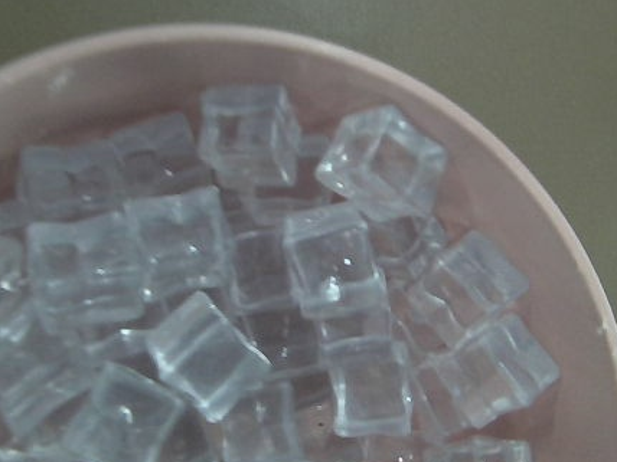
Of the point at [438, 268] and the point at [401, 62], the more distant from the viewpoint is the point at [401, 62].
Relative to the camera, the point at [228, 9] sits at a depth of 24.8 centimetres.
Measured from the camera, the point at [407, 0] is 26.6 centimetres away.
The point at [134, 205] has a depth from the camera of 17.1 centimetres.
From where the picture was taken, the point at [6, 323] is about 16.5 centimetres away.
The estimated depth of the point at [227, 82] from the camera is 16.9 centimetres.
